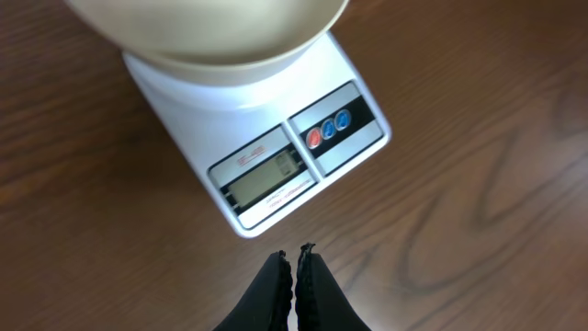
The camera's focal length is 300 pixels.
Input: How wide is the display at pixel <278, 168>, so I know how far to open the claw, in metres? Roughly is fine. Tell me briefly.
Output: The true width of the display at pixel <278, 168> is 0.02 m.
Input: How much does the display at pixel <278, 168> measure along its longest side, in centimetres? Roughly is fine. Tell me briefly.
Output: In real life, the display at pixel <278, 168> is about 5 cm long.
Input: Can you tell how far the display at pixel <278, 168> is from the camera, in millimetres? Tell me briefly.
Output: The distance from the camera to the display at pixel <278, 168> is 228 mm.
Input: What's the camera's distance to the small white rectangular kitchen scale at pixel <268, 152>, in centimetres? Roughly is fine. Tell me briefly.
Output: The small white rectangular kitchen scale at pixel <268, 152> is at a depth of 23 cm.
